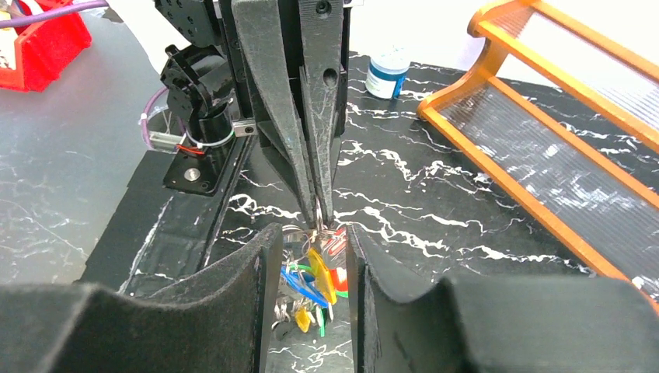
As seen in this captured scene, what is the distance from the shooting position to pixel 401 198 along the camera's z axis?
46.1 cm

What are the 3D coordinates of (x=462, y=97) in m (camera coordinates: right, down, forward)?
(0.228, -0.159, 0.577)

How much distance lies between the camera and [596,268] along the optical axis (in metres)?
0.407

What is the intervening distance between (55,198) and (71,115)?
0.149 metres

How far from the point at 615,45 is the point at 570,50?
0.047m

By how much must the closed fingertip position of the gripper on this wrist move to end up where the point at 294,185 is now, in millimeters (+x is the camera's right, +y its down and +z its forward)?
(-13, -20, 53)

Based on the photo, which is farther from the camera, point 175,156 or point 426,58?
point 426,58

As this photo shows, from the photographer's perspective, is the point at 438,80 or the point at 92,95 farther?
the point at 438,80

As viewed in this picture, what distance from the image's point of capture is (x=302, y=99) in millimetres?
186

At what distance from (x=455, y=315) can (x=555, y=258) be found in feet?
1.603

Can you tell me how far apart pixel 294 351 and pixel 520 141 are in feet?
1.506

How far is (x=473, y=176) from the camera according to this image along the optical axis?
497 mm

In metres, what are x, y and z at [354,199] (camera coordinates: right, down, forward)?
(0.033, 0.013, 0.454)

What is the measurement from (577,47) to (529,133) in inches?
5.41

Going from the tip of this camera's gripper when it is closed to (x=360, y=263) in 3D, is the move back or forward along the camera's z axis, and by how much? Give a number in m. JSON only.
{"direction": "back", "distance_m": 0.050}

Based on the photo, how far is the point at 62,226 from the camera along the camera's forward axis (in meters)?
0.391

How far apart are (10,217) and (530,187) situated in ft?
2.221

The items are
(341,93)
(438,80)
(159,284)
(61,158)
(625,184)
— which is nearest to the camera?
(341,93)

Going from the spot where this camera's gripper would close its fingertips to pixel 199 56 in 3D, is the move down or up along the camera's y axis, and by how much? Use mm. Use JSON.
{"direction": "up", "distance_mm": 164}

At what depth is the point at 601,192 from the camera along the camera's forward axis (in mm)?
497

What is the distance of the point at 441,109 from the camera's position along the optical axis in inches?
21.96

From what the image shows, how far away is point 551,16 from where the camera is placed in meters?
0.452

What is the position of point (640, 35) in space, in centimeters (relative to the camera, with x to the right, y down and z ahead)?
(49.1, -24.4, 52.8)

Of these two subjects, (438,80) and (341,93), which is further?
(438,80)

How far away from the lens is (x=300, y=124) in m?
0.179

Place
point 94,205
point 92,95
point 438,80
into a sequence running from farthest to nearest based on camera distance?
1. point 438,80
2. point 92,95
3. point 94,205

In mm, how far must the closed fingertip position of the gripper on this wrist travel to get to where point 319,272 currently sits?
56
